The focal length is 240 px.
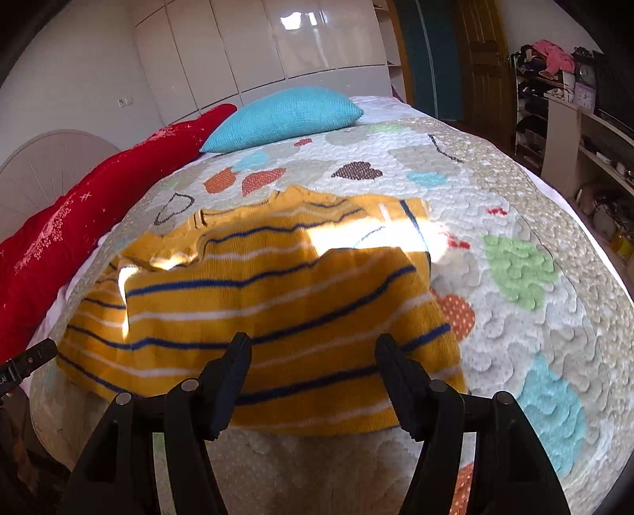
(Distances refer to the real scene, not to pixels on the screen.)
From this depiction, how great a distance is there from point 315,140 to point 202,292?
1.437 ft

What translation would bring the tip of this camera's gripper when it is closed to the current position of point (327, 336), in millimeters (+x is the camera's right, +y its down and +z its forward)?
(8, 1, 13)

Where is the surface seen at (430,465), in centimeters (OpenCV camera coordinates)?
(2.9, 4.8, 4.1)

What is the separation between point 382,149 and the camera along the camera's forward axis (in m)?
0.374

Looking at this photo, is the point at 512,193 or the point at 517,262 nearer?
the point at 517,262

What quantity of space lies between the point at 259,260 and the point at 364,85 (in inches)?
83.51

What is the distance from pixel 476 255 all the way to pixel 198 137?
99.7 cm

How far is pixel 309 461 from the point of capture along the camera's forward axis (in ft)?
0.356

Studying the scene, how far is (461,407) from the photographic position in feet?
0.191

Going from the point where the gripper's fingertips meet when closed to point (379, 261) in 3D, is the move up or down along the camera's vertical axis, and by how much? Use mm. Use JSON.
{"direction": "up", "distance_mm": 44}

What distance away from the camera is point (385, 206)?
21.6 cm

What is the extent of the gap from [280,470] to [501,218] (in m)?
0.294

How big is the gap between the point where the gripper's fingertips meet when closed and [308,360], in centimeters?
1.8

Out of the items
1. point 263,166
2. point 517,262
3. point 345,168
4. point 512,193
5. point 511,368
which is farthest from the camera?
point 263,166

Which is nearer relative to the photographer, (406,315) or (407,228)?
(406,315)

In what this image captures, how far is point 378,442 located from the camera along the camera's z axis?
10.8 centimetres

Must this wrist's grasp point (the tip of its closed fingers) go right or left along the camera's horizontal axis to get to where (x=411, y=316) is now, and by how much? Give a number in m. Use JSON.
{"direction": "right", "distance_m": 0.052}

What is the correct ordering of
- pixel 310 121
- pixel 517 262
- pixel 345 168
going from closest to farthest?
pixel 517 262 → pixel 345 168 → pixel 310 121

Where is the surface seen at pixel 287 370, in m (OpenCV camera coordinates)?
(-0.015, 0.058, 0.137)

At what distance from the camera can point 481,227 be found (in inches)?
7.79

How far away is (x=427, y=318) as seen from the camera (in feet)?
0.393

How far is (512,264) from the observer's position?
0.159m

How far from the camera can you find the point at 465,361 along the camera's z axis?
123 mm

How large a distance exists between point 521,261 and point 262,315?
0.223 metres

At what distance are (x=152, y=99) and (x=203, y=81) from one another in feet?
1.914

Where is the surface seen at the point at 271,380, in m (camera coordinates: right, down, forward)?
(-0.025, 0.064, 0.134)

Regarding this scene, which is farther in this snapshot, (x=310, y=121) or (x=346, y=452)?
(x=310, y=121)
